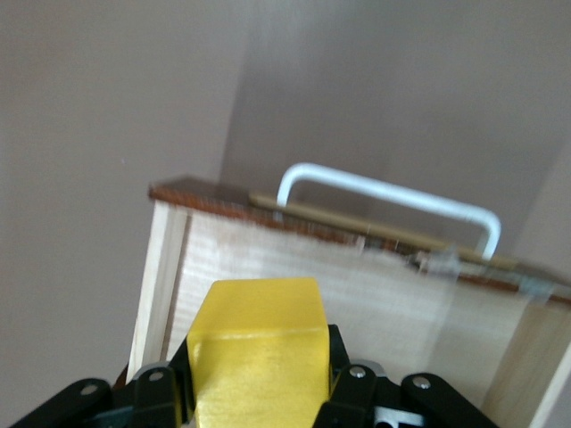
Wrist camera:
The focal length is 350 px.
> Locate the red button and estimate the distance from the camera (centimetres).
There isn't a red button in this view.
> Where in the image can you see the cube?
column 259, row 357
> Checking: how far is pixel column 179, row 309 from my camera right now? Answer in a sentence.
From the viewpoint of this photo, pixel column 179, row 309 is 31.0 centimetres away.
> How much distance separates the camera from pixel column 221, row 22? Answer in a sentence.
In camera coordinates, pixel column 221, row 22 has a depth of 34.6 centimetres.
